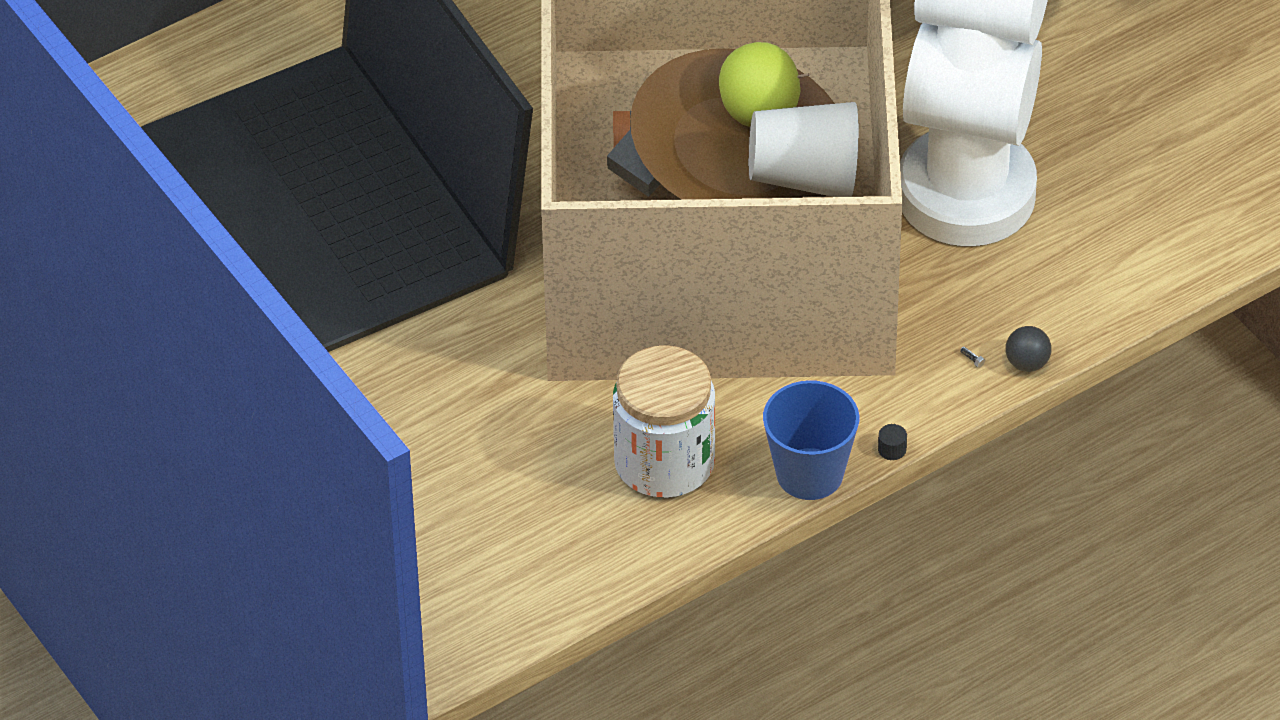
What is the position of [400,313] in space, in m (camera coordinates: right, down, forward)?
(-0.208, -0.040, 4.584)

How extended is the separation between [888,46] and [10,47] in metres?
0.745

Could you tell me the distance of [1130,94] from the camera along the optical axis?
15.620ft

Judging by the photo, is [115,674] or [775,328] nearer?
[775,328]

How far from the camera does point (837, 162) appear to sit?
14.858 feet

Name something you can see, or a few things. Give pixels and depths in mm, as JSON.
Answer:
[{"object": "cap", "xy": [892, 442], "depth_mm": 4472}, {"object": "ball", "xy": [1028, 348], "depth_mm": 4518}]

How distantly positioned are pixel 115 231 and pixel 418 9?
0.399m

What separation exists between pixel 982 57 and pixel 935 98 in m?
0.055

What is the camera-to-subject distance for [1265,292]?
463.8 centimetres

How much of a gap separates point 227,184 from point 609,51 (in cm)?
37.9

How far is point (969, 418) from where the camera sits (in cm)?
451.4

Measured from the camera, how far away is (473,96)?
456.4cm

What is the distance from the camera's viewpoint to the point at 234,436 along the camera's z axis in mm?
4335

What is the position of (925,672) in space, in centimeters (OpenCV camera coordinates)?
(28.0, 30.6, 516.2)

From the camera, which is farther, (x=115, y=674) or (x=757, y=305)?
(x=115, y=674)

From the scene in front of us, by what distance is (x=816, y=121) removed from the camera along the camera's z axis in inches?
178.56

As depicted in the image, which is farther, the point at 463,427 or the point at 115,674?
the point at 115,674

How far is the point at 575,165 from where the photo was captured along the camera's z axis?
4.707 meters
